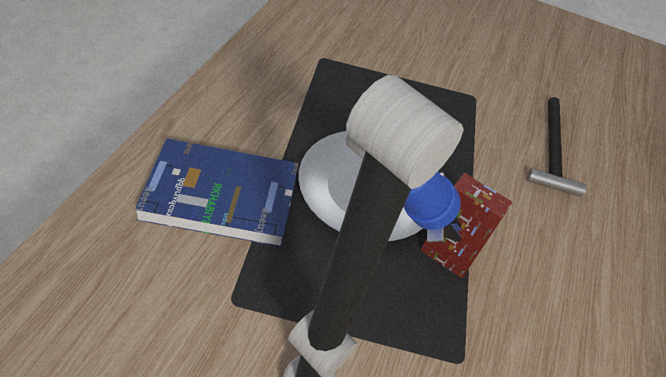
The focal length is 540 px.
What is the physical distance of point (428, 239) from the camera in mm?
714

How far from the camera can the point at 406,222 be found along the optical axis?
953mm

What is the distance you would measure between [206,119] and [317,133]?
0.22 m

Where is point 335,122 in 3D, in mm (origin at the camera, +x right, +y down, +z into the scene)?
(6, -135, 1105)

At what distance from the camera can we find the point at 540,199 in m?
1.06

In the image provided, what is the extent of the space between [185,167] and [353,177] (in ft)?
1.00

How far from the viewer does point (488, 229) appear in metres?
0.81

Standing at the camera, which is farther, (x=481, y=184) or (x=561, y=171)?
(x=561, y=171)

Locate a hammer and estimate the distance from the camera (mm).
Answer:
(555, 158), 1102 mm

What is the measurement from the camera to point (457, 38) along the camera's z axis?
137.1 cm

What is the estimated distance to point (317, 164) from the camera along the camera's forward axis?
1007 millimetres

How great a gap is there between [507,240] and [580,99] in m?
0.51

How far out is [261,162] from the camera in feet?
3.17

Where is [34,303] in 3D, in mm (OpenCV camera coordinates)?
(-429, 165, 774)

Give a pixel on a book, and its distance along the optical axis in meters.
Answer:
[219, 192], 0.910 meters

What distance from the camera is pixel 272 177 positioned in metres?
0.95

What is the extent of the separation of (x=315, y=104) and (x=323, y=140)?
0.13 metres

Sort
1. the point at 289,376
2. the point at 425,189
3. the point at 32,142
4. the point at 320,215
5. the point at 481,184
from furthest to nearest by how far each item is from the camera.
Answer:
the point at 32,142 → the point at 320,215 → the point at 481,184 → the point at 289,376 → the point at 425,189

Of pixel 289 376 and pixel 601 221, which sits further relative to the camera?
pixel 601 221

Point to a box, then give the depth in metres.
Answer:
[473, 223], 0.818 metres
